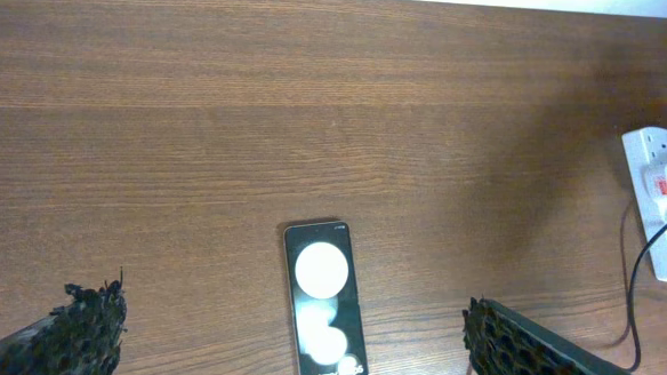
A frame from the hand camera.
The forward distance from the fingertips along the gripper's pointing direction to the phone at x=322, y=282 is 0.229 m.
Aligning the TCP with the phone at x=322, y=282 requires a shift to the right.
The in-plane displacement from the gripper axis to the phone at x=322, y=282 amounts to 0.021 m to the right and 0.187 m down.
